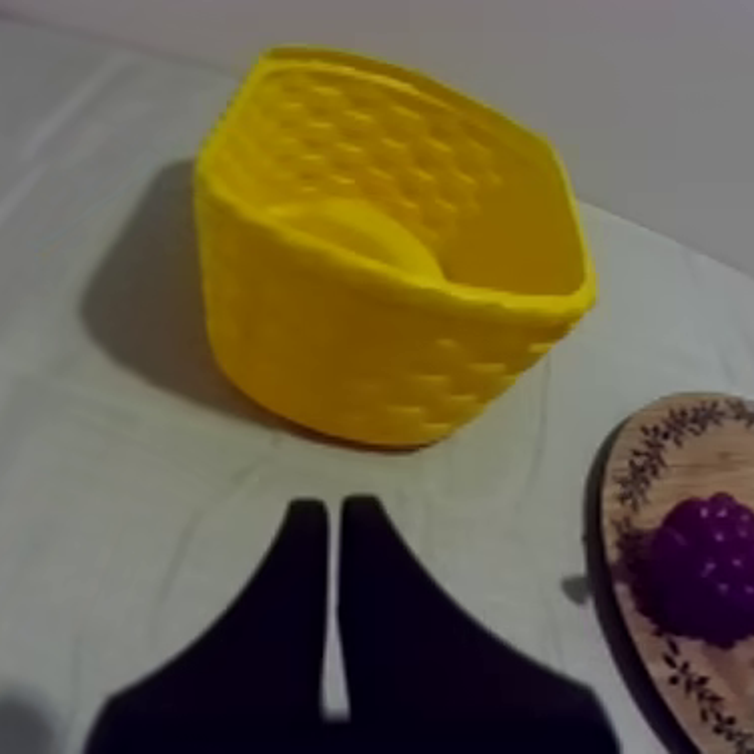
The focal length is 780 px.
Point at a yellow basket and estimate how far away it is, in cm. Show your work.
Position in the image: (367, 343)
Edge pixels: (197, 168), (551, 344)
Size in the image = sqrt((551 - 197)**2 + (344 - 168)**2) = 395 px
True size ~ 17.3 cm
Distance = focal length * true size / size in the image = 780 * 17.3 / 395 = 34.2 cm
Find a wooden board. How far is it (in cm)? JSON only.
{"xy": [704, 444], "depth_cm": 46.1}
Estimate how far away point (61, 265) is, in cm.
42.7
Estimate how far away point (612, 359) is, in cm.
51.6
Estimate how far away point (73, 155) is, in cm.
50.9
